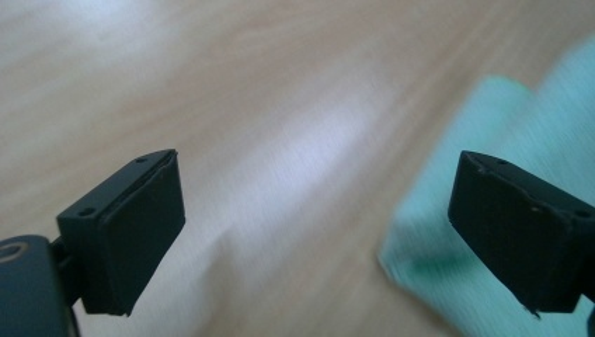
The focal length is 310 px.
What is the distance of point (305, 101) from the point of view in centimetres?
17.2

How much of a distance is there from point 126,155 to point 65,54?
8.0cm

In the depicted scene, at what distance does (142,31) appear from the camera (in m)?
0.18

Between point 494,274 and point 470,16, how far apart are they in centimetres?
20.7

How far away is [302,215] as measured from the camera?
0.14 m

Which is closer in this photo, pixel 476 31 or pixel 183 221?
pixel 183 221

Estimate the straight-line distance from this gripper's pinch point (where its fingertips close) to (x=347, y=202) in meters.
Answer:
0.04

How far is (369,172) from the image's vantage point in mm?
157

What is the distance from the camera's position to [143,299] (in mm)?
125

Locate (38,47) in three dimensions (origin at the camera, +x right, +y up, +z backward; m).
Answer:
(-0.149, 0.070, -0.174)

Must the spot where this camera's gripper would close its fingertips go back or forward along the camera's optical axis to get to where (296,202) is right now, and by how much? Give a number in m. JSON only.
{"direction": "forward", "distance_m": 0.036}

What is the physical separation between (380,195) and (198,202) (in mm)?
89

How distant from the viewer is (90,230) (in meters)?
0.06

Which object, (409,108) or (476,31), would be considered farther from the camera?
(476,31)

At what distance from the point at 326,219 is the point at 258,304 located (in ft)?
0.16

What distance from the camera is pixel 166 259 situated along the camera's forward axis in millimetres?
132

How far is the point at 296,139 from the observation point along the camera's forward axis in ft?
0.53

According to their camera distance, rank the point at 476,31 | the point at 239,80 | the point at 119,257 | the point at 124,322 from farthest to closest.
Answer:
1. the point at 476,31
2. the point at 239,80
3. the point at 124,322
4. the point at 119,257

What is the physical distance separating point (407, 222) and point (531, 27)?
188 mm

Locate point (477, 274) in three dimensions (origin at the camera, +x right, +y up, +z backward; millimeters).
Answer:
(76, -45, -127)

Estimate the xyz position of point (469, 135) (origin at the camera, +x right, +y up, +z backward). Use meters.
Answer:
(0.089, 0.017, -0.157)

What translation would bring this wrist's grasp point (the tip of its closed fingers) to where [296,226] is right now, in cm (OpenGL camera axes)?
(-1.0, -2.5, -3.1)

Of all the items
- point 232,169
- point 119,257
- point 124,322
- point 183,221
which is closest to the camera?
point 119,257

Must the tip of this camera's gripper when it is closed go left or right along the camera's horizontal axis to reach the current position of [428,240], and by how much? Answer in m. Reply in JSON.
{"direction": "right", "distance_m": 0.046}

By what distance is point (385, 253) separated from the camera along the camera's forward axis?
14.0cm

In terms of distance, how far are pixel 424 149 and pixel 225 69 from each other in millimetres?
122

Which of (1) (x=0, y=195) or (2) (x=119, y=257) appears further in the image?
(1) (x=0, y=195)
